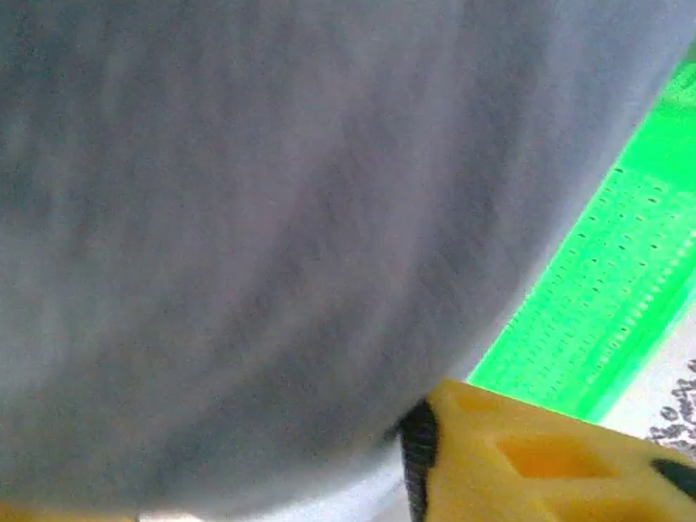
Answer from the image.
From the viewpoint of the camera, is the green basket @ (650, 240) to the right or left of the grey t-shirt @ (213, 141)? right
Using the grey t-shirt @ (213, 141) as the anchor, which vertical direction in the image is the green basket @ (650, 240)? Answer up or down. down
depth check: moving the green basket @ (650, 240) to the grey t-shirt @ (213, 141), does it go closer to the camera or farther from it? closer
